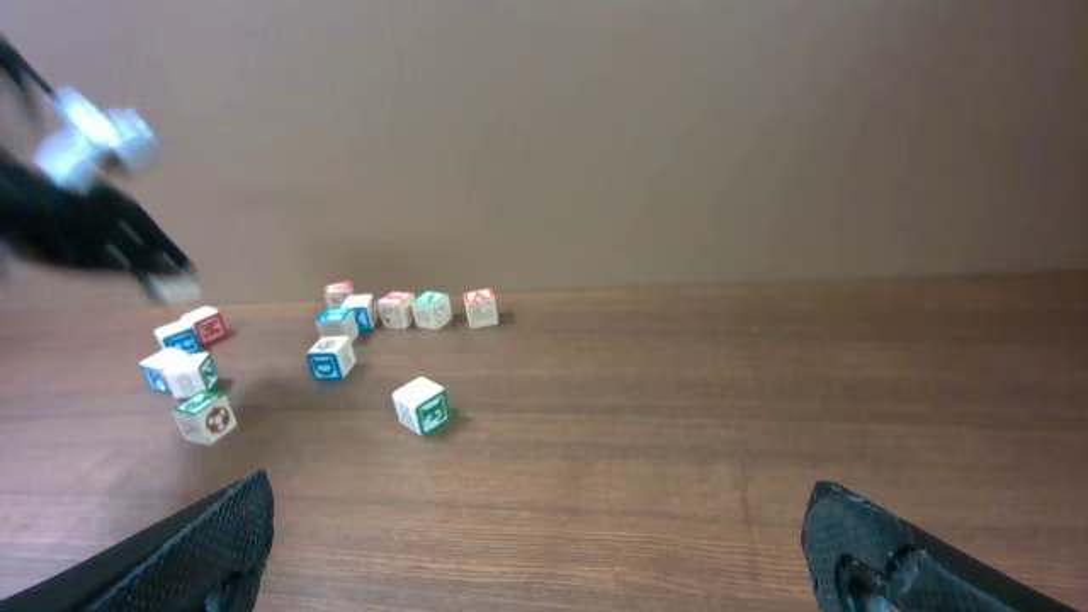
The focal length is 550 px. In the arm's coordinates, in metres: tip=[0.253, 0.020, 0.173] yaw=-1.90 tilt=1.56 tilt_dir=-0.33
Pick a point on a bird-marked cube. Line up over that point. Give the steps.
Bird-marked cube: at (420, 402)
Spot straight below the gripper: below the picture
Gap right in the picture: about -0.107 m
Gap up in the picture: about 0.273 m
Picture right, in the arm's axes = (cos(yaw), sin(yaw)) = (cos(-1.90), sin(-1.90)) = (-0.323, -0.946)
Picture up, in the arm's axes = (-sin(yaw), cos(yaw)) = (0.946, -0.323)
Move = gap right * picture right + gap up * picture up = -0.107 * (-0.323, -0.946) + 0.273 * (0.946, -0.323) = (0.293, 0.013) m
Goal = tip + move = (0.253, 0.020) + (0.293, 0.013) = (0.546, 0.033) m
Distance to move = sqrt(0.293^2 + 0.013^2) = 0.293 m
Lined up to begin with (within 0.02 m)? 0.293 >= 0.02, so no
